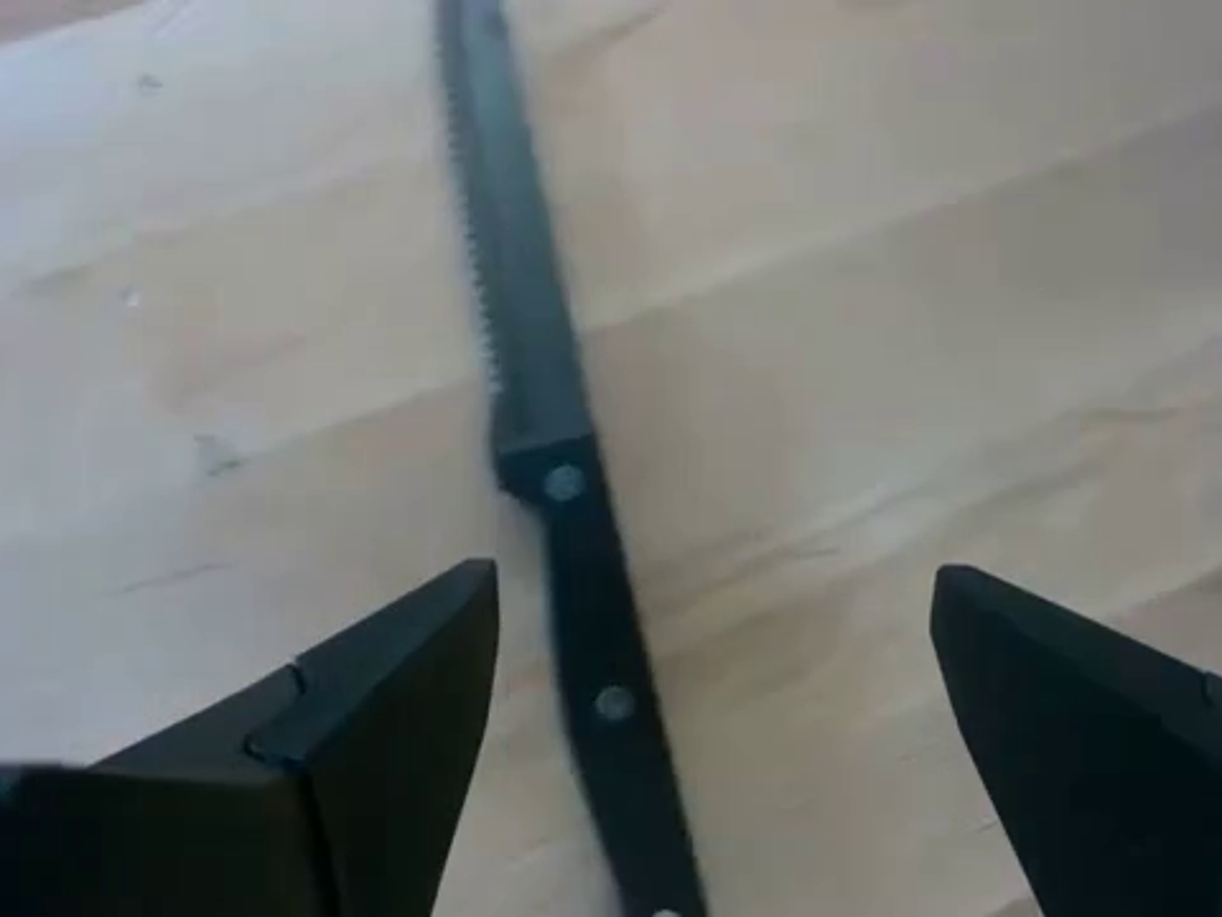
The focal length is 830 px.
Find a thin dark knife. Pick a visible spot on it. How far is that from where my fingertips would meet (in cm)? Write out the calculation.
Where the fingertips would meet: pixel (713, 611), depth ≈ 11.0 cm
Thin dark knife: pixel (579, 574), depth ≈ 15.0 cm
Forward = object depth - fingertip depth = 15.0 - 11.0 = 4.0 cm
Right of the fingertips ≈ -2.1 cm
Down from the fingertips ≈ 0.0 cm
Total distance = √(forward² + right² + down²) = √(4.0² + (-2.1)² + 0.0²) = 4.5 cm
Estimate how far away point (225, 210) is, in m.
0.15
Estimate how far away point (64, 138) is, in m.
0.15
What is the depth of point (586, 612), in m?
0.15
